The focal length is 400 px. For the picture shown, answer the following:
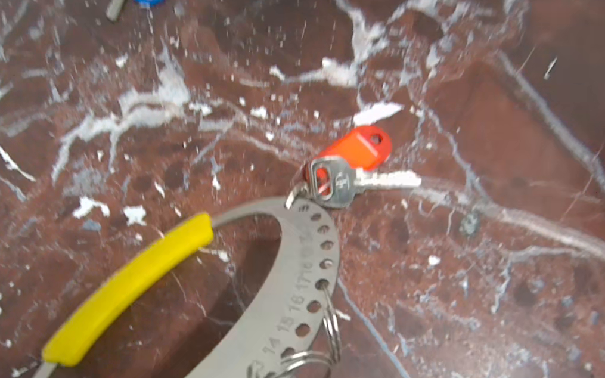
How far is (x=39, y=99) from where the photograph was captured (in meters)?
0.20

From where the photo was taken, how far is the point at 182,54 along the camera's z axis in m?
0.23

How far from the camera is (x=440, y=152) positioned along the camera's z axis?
214 mm

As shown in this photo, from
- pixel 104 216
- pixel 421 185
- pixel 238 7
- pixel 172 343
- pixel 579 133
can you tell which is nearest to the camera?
pixel 172 343

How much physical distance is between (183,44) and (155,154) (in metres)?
0.07

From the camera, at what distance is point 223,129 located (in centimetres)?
20.7

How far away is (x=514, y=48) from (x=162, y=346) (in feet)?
0.80

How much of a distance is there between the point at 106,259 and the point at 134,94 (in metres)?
0.09

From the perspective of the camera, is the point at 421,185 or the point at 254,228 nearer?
the point at 254,228

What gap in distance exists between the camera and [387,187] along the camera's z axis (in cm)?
20.0

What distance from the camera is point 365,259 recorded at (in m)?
0.18

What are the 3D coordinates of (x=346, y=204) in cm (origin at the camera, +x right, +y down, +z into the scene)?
(1.9, 0.7, 19.2)

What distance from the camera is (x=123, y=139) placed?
0.647ft

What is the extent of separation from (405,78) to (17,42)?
0.745 feet

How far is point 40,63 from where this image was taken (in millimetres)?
216

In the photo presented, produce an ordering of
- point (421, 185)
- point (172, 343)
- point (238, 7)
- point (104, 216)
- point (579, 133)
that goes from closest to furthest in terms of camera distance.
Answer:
point (172, 343), point (104, 216), point (421, 185), point (579, 133), point (238, 7)

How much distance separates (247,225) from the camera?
0.18 meters

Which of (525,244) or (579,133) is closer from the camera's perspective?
(525,244)

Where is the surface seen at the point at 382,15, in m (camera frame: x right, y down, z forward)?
(0.047, -0.098, 0.260)

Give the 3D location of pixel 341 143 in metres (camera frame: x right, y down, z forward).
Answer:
(0.018, -0.021, 0.208)

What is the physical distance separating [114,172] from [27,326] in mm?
75

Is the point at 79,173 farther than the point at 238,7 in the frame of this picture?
No

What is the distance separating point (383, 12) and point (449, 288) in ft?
0.53
